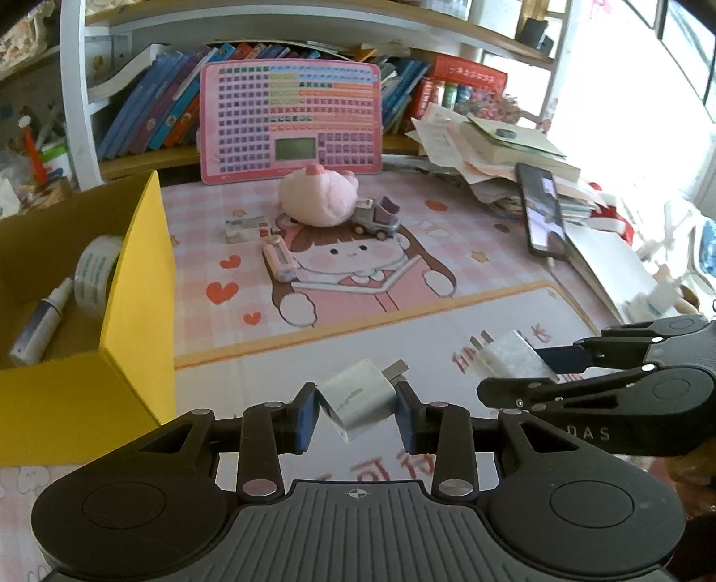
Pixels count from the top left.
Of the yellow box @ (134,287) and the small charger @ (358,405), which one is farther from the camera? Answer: Of the small charger @ (358,405) and the yellow box @ (134,287), the more remote from the camera is the yellow box.
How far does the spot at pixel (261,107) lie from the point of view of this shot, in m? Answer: The spot at pixel (261,107) has a depth from the camera of 0.455 metres.
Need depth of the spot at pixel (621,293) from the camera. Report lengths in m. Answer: Measured from the camera, the spot at pixel (621,293) is 0.393 metres away.
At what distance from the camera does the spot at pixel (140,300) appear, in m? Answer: The range from the camera to the spot at pixel (140,300) is 0.180 metres.
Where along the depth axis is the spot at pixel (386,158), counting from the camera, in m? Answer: The depth of the spot at pixel (386,158) is 0.612 metres.
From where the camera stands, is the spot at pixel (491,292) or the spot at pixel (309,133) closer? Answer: Looking at the spot at pixel (491,292) and the spot at pixel (309,133), the camera sits closer to the spot at pixel (491,292).
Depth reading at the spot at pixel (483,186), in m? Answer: From the lens, the spot at pixel (483,186) is about 0.492 metres away.
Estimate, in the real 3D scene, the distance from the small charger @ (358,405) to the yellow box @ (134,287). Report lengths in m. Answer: As the crow flies, the small charger @ (358,405) to the yellow box @ (134,287) is 0.152 metres.
